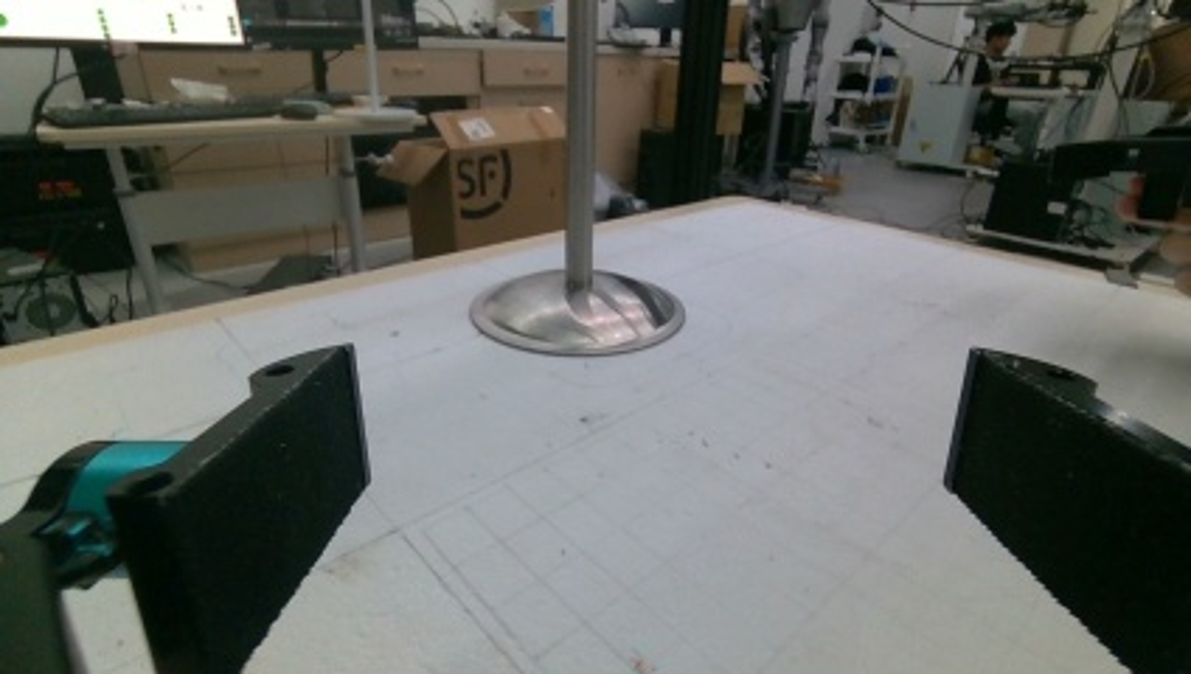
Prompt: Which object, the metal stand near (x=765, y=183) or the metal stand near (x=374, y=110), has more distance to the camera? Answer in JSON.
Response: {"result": "metal stand near (x=765, y=183)"}

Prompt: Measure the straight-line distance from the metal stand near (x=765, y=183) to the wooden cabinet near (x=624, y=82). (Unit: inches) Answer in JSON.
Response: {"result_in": 43.2}

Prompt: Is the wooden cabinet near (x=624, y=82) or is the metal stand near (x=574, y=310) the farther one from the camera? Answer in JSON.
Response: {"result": "wooden cabinet"}

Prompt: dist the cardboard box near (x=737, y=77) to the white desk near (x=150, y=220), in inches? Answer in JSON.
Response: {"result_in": 107.9}

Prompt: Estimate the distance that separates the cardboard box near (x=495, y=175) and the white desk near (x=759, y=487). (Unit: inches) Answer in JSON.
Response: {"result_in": 73.9}

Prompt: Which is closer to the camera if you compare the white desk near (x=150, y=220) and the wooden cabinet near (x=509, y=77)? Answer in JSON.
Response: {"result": "white desk"}

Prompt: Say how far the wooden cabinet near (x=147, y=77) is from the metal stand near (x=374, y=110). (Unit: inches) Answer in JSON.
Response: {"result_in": 30.0}

